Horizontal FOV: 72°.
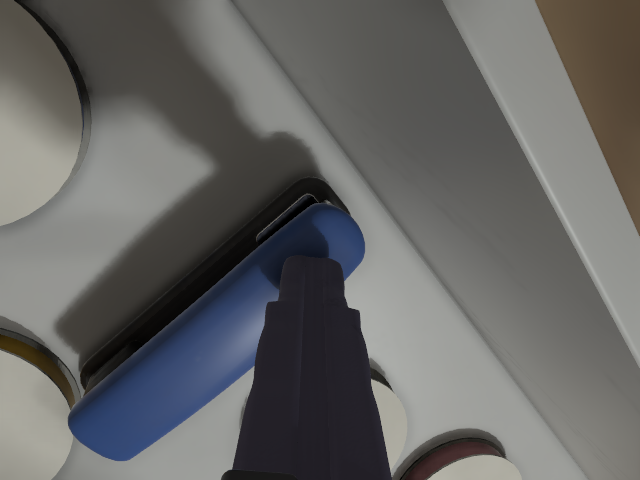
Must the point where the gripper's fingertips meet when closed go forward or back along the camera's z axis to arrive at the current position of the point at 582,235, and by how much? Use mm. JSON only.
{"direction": "back", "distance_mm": 90}

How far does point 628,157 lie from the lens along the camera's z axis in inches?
2.77

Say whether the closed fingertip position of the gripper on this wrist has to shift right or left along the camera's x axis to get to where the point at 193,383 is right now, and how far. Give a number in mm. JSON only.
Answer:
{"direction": "left", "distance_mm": 46}

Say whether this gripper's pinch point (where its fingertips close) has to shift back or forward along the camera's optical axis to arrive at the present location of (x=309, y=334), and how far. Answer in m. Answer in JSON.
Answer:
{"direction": "back", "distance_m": 0.053}

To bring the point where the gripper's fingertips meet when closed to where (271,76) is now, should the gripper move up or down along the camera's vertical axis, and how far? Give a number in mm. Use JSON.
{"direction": "up", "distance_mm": 85}

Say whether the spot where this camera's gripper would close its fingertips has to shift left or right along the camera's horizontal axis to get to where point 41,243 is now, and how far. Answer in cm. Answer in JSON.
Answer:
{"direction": "left", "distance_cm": 11.5}

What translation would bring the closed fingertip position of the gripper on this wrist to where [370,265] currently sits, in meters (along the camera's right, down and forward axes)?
(0.030, -0.001, 0.062)

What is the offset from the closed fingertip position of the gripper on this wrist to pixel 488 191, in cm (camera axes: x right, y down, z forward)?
(4.0, -2.5, -7.3)

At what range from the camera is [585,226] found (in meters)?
0.078

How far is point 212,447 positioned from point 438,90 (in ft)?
0.749

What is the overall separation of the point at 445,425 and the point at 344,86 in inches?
9.24

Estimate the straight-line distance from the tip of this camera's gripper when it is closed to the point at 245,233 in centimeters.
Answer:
4.7

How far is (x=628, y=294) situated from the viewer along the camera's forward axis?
0.086 m

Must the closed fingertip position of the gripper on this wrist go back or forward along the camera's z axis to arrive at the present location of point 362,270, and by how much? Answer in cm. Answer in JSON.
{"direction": "forward", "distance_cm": 6.2}

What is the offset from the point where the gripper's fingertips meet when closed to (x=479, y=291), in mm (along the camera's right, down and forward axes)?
(68, 7, 10)

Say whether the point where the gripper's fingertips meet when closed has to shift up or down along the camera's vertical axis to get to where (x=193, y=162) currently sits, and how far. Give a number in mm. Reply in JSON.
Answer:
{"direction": "up", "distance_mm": 48}

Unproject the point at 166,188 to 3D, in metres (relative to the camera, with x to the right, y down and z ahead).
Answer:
(-0.067, -0.023, 0.192)

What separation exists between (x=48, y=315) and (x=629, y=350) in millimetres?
214

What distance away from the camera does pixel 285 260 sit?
6.54 inches

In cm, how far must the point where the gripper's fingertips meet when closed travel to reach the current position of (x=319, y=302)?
3.6
